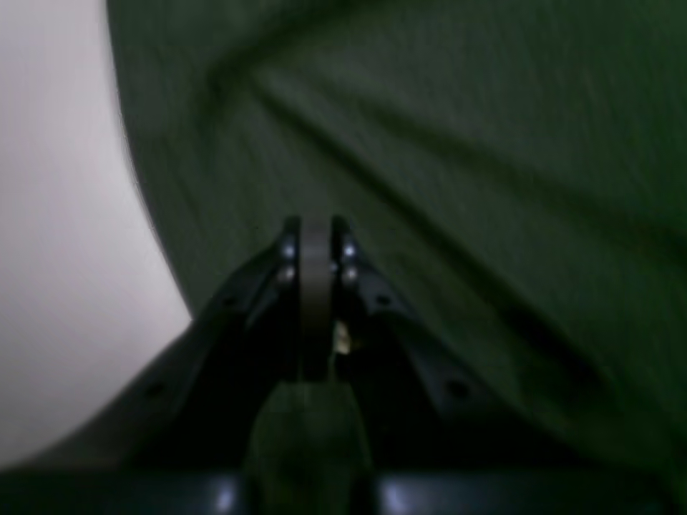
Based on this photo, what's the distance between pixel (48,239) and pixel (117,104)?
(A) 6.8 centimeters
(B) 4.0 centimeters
A
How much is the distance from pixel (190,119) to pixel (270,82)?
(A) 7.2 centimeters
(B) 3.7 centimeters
B
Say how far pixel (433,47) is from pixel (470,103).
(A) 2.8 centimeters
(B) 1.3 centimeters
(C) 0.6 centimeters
A
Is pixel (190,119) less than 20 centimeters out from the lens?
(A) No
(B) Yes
B
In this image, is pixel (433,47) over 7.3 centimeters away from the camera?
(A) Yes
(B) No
A
